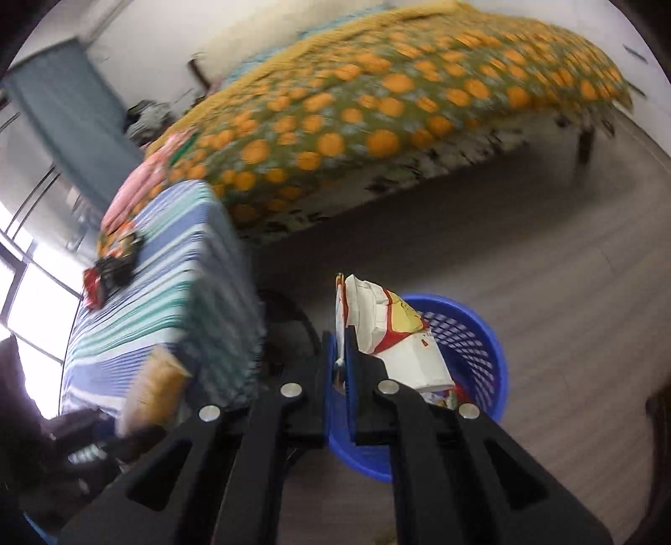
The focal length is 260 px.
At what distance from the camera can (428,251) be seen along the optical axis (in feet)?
2.155

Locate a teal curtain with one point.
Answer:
(71, 126)

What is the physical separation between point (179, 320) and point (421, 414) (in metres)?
0.228

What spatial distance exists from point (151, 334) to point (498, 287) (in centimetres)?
65.8

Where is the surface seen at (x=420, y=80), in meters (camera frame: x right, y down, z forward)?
(0.154, -0.354, 0.345)

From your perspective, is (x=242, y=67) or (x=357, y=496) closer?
(x=357, y=496)

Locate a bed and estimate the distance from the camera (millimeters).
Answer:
[378, 118], 376 millimeters

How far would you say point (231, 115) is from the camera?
51.6 centimetres

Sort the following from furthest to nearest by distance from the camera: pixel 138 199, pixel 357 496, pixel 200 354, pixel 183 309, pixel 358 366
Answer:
1. pixel 138 199
2. pixel 357 496
3. pixel 200 354
4. pixel 183 309
5. pixel 358 366

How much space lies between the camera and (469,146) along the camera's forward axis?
0.490 meters

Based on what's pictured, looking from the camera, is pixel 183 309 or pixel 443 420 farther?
pixel 183 309

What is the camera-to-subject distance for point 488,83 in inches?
12.12

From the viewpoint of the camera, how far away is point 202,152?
46.7 cm

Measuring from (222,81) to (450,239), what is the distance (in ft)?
6.716

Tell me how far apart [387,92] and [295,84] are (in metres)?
0.203

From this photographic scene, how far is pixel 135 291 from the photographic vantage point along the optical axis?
283 mm

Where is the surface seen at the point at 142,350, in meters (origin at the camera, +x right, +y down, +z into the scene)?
(-0.198, 0.075, 0.205)

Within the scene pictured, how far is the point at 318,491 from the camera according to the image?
0.462 meters

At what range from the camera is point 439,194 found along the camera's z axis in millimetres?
732
